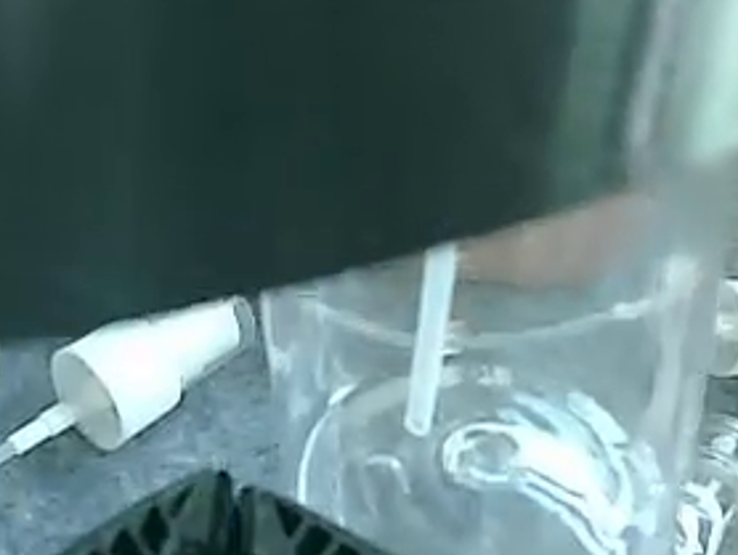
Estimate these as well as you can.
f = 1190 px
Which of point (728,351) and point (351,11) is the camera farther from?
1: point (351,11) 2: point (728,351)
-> 2
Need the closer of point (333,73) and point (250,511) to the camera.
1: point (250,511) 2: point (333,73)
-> 2
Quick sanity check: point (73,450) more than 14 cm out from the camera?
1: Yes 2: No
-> 1
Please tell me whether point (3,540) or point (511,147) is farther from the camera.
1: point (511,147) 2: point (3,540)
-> 2
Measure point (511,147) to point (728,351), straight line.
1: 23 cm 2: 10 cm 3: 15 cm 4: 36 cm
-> 1
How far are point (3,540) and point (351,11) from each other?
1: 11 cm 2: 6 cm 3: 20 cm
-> 3
